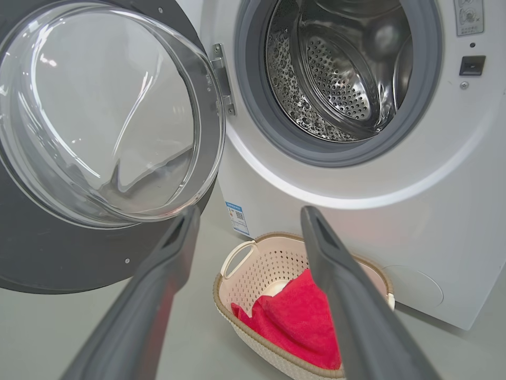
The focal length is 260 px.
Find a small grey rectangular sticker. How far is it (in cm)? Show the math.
Location: (469, 16)
Opposite edges: (456, 18), (483, 16)
Size in pixels = √((483 - 456)² + (18 - 16)²) = 27 px
True size ≈ 2.5 cm
Distance from the camera = focal length × true size / size in pixels = 260 × 2.5 / 27 = 24.1 cm
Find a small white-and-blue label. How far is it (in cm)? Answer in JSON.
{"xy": [238, 217], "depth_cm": 75.0}
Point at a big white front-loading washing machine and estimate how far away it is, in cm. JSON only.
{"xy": [429, 237], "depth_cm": 39.8}
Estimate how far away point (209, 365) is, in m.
0.509
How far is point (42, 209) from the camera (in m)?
0.291
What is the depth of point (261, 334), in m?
0.482
